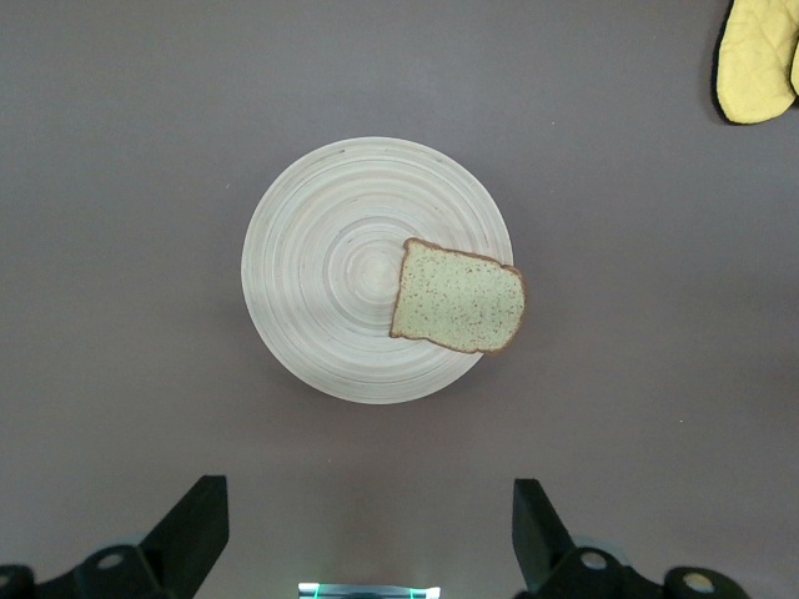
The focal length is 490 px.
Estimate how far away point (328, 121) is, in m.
0.534
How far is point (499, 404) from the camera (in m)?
0.613
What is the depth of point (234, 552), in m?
0.650
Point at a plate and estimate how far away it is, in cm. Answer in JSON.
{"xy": [375, 268], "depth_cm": 56.4}
